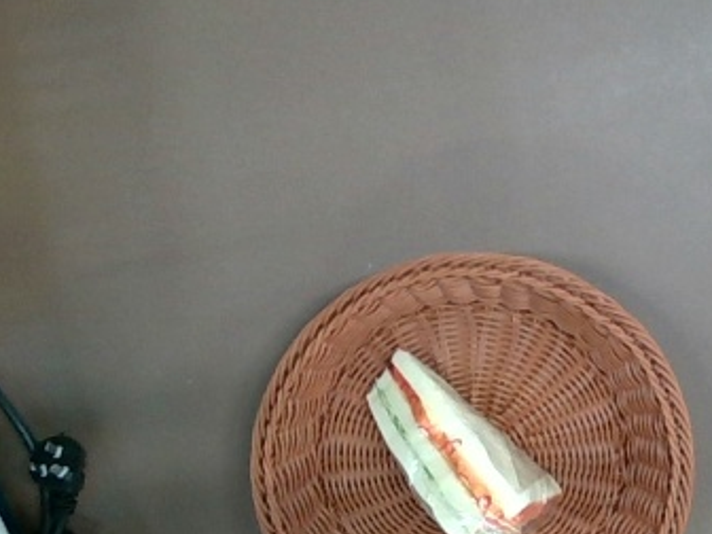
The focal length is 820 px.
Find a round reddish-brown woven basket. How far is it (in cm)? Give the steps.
Location: (588, 371)
Opposite edges: (248, 466), (693, 466)
Apparent size = 693 - 248 = 445 px
Real size ≈ 29.4 cm
Depth = focal length · real size / apparent size = 820 · 29.4 / 445 = 54.2 cm
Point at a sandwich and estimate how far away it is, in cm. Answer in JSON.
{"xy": [458, 456], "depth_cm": 49.6}
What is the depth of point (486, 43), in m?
0.561
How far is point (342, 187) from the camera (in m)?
0.572
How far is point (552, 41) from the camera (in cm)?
56.1
